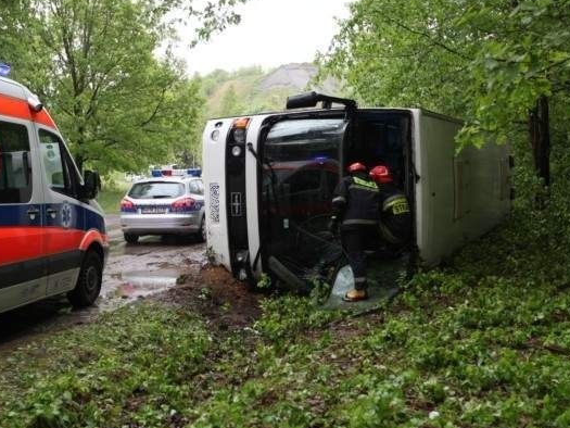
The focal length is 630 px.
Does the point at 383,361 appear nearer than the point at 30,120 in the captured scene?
Yes

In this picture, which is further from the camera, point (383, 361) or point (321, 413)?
point (383, 361)

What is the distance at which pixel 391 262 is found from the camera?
8.44m

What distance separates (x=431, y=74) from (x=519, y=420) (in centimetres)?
918

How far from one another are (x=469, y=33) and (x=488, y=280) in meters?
3.96

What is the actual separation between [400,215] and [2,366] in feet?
15.9

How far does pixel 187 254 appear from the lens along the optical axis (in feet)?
43.2

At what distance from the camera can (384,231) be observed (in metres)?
8.05

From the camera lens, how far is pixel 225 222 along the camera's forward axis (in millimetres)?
8294

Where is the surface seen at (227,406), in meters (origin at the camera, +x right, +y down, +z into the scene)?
(-0.38, 1.26, 4.05)

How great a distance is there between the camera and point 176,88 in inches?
965

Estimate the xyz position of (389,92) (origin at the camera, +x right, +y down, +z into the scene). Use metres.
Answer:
(2.09, -2.44, 12.82)

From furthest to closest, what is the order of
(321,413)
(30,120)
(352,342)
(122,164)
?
(122,164) → (30,120) → (352,342) → (321,413)

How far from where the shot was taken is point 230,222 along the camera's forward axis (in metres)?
8.26

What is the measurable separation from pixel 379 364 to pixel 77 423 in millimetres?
2296

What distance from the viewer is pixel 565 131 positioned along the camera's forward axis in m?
16.9

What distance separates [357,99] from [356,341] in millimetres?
10363

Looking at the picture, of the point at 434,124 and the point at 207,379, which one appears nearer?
the point at 207,379

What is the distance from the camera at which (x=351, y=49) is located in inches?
456

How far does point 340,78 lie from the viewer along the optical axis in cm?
1337

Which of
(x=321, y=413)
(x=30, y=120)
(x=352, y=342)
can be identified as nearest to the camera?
(x=321, y=413)

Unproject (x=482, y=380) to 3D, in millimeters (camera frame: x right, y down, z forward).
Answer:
(1296, 1097, 4178)

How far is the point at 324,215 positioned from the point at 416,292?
65.9 inches
